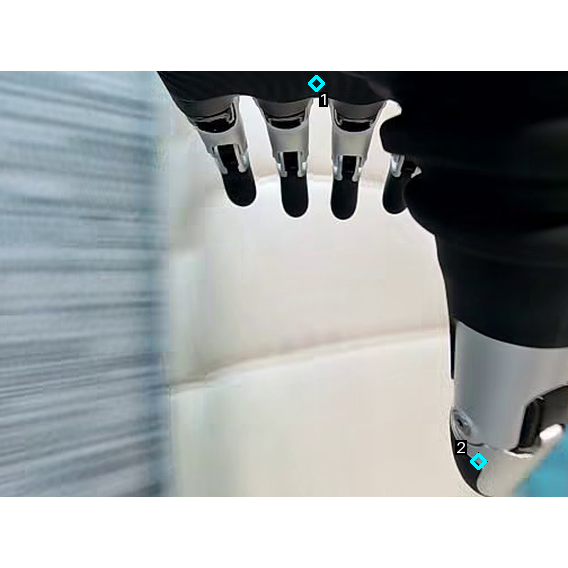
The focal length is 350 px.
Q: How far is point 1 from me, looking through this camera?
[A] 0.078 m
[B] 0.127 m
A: [A] 0.078 m
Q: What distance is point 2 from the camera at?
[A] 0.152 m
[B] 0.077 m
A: [B] 0.077 m
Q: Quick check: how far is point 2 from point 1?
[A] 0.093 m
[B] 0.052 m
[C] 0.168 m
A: [A] 0.093 m
